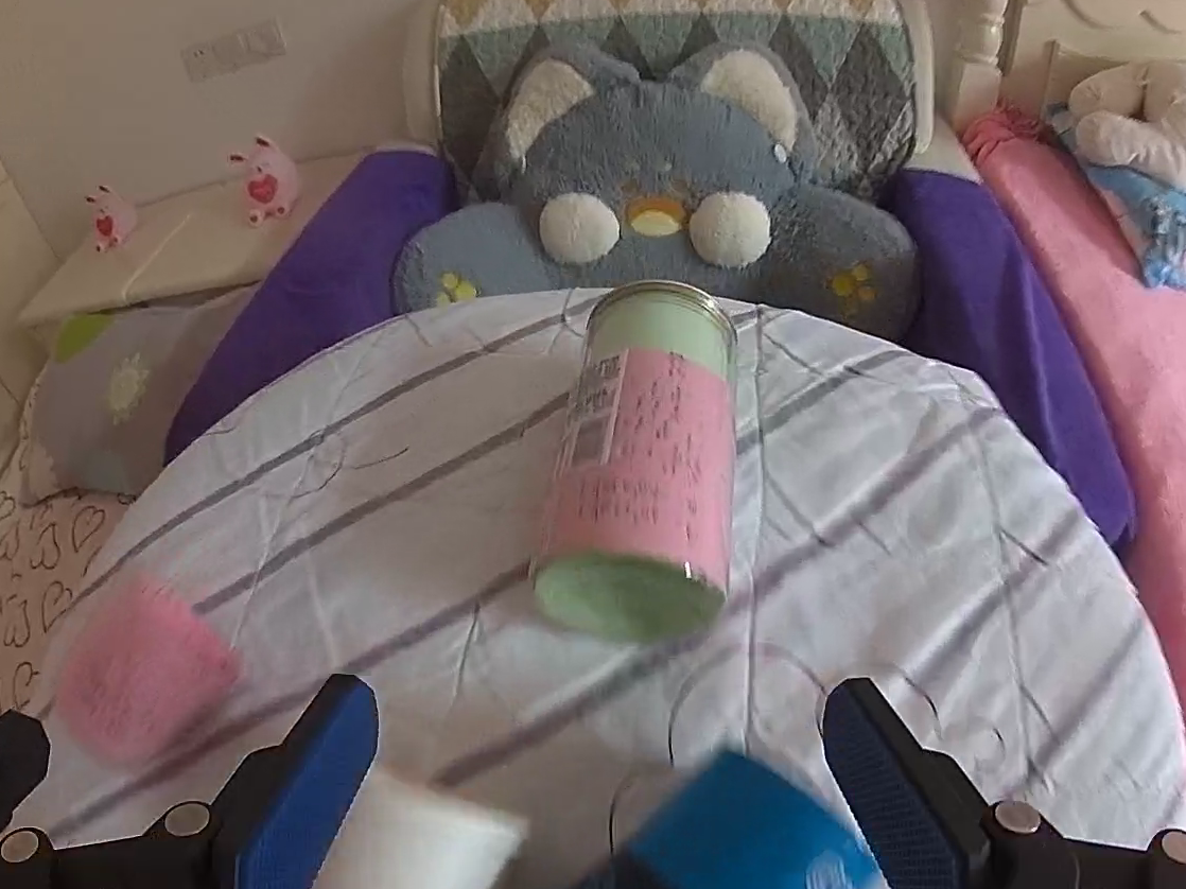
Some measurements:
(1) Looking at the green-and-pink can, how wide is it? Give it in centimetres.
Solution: 5.9
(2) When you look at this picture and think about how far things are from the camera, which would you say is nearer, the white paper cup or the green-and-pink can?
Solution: white paper cup
